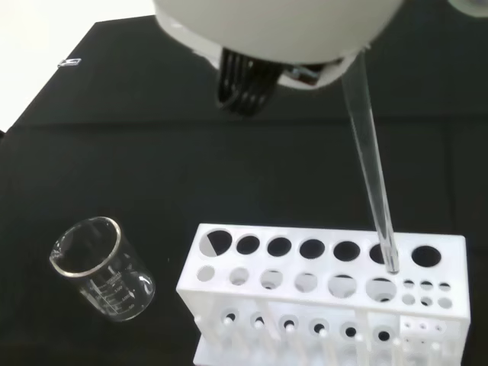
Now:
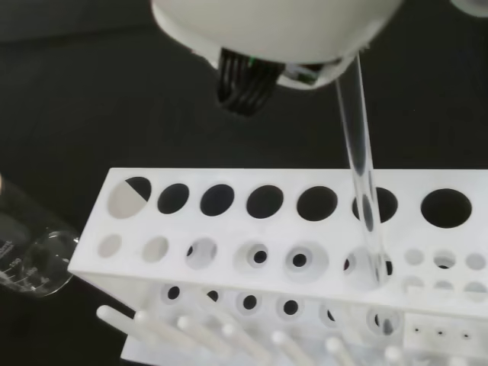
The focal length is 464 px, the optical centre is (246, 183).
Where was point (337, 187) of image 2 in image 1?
[359, 242]
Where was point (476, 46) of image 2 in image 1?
[441, 156]
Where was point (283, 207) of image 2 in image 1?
[324, 253]
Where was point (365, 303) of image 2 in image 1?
[380, 309]
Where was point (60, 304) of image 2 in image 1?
[139, 326]
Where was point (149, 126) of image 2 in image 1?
[202, 196]
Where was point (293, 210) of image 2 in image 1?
[331, 255]
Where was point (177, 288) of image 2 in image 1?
[233, 315]
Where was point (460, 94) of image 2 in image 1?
[431, 188]
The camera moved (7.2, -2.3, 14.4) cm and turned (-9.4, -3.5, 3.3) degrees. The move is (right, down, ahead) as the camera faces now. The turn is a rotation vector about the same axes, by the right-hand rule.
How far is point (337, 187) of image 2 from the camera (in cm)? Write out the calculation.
In image 1: (359, 242)
Lens distortion: small
With the camera's turn undone = (359, 242) rotated by (9.4, 3.5, -3.3) degrees = (390, 158)
Shift in x = 390 - 337 = 53 px
Pixels from centre = 390 - 246 = 144 px
Depth = (focal length * move right - pixels from centre * move ahead) / shift = (464 * 7.2 - 144 * 14.4) / 53 = (3340.8 - 2073.6) / 53 = 1267.2 / 53 = 23.9 cm
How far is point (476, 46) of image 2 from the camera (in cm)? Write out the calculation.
In image 1: (441, 156)
Lens distortion: small
With the camera's turn undone = (441, 156) rotated by (9.4, 3.5, -3.3) degrees = (477, 63)
Shift in y = 63 - 46 = 17 px
Pixels from centre = 63 - 183 = -120 px
Depth = (focal length * move down - pixels from centre * move ahead) / shift = (464 * (-2.3) - (-120) * 14.4) / 17 = (-1067.2 - (-1728)) / 17 = 660.8 / 17 = 38.9 cm
